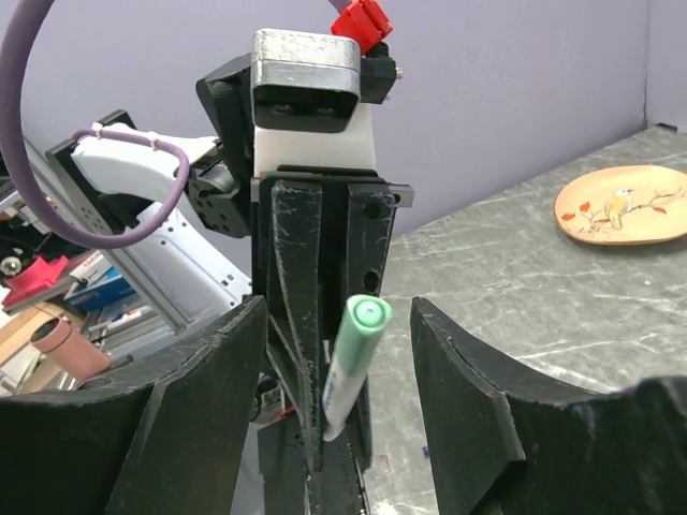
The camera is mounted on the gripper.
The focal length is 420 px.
Query: Would you say pixel (316, 240) is behind pixel (640, 361), depth-wise, from the camera's view?
Result: No
Query: How far back from the lens is pixel (291, 291) in centimetres? Digits only.
Result: 18.7
Query: Compared with pixel (323, 133), is pixel (380, 112) farther from the camera?
Result: Yes
Query: How far back from the lens is pixel (147, 312) in centimetres? Digits only.
Result: 93.9
Query: What's the distance to pixel (466, 454) from the camera position in centimetres? Digits only.
Result: 7.6
